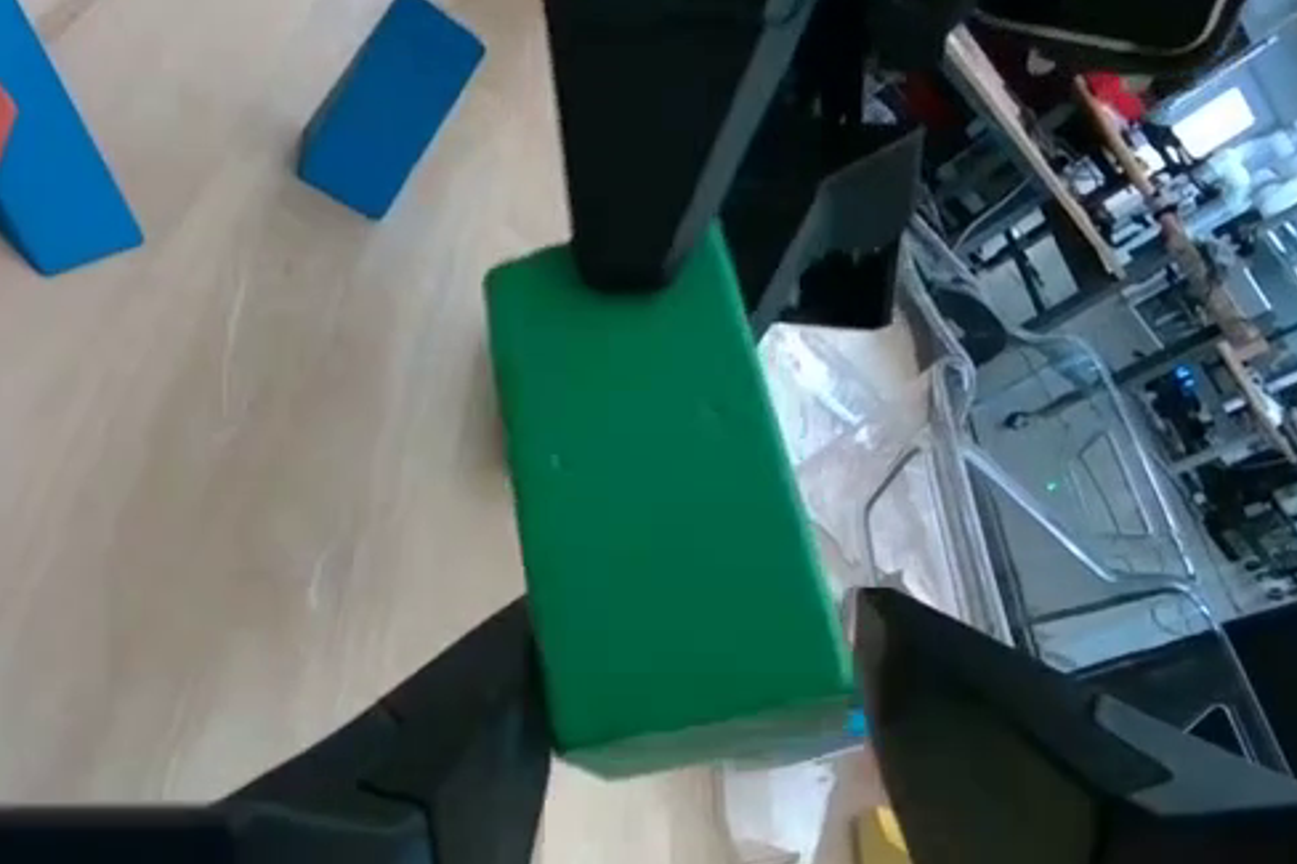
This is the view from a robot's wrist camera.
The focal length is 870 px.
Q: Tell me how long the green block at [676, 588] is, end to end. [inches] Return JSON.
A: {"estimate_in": 2.0}
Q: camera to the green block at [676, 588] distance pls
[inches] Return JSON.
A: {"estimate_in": 3.3}
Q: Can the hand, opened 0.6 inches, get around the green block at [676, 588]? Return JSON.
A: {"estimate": false}
